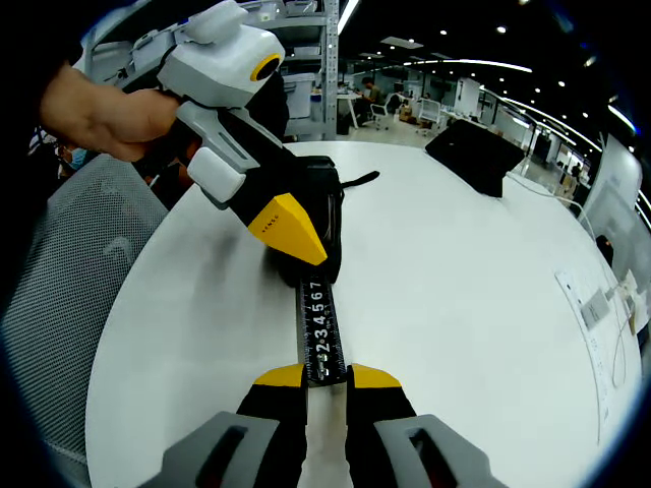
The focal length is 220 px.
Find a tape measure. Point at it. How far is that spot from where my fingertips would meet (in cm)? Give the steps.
Where the fingertips would meet: at (334, 357), depth ≈ 12.5 cm
Tape measure: at (317, 315), depth ≈ 13.2 cm
Ahead = object depth - fingertip depth = 13.2 - 12.5 = 0.7 cm
Right of the fingertips ≈ -1.0 cm
Down from the fingertips ≈ -2.6 cm
Straight-line distance = sqrt(ahead^2 + right^2 + down^2) = sqrt(0.7^2 + (-1.0)^2 + (-2.6)^2) = 2.9 cm
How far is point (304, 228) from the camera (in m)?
0.12
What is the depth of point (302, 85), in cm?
79.5
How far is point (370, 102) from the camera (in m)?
3.40
